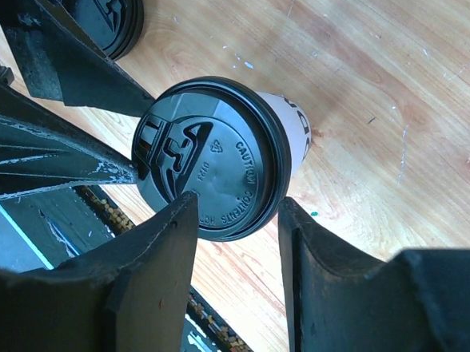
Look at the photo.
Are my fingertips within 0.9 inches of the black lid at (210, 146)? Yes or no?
no

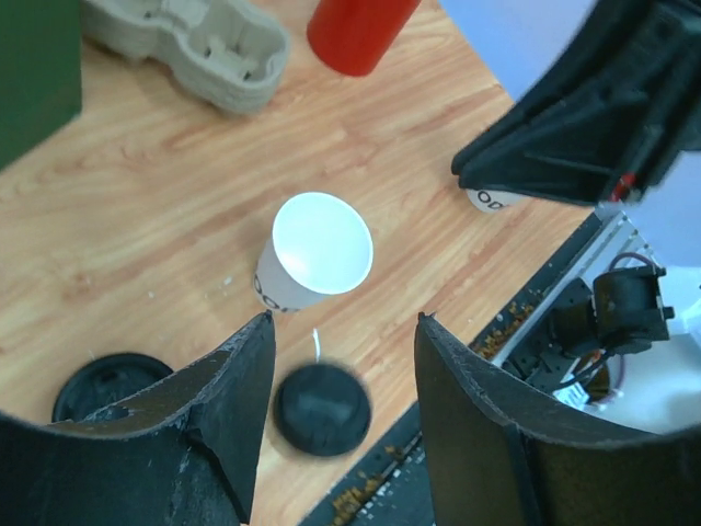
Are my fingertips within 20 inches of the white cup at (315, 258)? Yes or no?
yes

